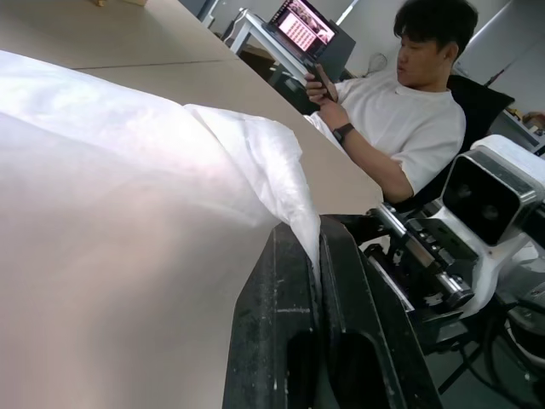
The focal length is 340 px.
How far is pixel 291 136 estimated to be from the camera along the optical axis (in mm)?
108

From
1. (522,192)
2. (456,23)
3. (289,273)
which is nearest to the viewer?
(289,273)

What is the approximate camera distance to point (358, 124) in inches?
41.40

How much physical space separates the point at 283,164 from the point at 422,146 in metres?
0.958

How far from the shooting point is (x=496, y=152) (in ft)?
0.531

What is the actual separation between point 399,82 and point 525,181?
39.50 inches

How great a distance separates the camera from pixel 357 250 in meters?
0.072

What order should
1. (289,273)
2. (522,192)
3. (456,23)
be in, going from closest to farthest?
(289,273) → (522,192) → (456,23)

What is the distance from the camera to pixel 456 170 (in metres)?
0.172

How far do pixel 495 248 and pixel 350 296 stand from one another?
0.149 meters

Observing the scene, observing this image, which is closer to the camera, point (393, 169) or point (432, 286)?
point (432, 286)

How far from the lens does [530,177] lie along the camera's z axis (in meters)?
0.149

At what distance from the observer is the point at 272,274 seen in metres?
0.068

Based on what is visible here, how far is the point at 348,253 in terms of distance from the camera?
0.232 ft

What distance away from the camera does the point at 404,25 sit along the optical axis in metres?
0.915

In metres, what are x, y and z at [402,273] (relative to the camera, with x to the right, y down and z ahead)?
(0.072, 0.037, 0.186)

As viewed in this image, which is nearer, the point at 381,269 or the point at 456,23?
the point at 381,269

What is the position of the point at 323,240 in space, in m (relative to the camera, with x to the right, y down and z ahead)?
(0.011, 0.008, 0.075)

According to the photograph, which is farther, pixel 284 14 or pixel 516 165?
pixel 284 14

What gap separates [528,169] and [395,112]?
0.934 meters

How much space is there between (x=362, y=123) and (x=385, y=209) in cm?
91.1

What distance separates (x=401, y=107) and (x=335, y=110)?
0.218 meters

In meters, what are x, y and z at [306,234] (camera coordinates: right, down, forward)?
(0.008, 0.007, 0.076)
